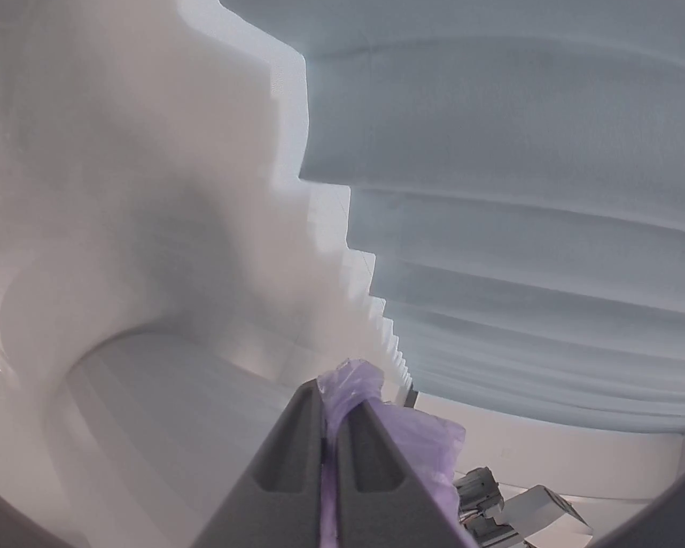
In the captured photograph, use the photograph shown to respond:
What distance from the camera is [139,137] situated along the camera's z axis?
0.16 metres

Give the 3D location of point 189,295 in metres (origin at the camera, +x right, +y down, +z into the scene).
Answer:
(-0.149, 0.024, 0.249)

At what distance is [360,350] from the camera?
0.78 meters

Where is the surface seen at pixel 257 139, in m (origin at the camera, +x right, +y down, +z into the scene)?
(-0.094, -0.149, 0.275)

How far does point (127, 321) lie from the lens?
0.19 m

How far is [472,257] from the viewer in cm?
37.1

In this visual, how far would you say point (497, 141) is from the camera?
208 millimetres

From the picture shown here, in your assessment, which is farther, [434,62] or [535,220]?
[535,220]

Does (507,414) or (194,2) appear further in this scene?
(507,414)

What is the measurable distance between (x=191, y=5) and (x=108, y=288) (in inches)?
9.95

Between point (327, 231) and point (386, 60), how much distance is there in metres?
0.29

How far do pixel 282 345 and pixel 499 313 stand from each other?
1.357 ft

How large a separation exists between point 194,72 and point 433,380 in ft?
5.72

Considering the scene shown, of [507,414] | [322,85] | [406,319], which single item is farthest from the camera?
[507,414]

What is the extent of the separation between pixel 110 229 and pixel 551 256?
0.48 metres

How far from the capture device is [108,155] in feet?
0.48

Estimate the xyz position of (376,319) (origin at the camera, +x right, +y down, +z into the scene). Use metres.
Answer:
(0.103, 0.137, 0.837)

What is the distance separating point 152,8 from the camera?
12.4cm

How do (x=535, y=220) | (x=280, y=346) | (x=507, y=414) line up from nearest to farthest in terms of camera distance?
(x=535, y=220)
(x=280, y=346)
(x=507, y=414)

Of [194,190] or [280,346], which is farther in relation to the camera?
[280,346]

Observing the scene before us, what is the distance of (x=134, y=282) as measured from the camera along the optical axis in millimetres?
192

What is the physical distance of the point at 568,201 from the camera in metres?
0.19

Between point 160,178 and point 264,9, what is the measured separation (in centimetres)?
17.6
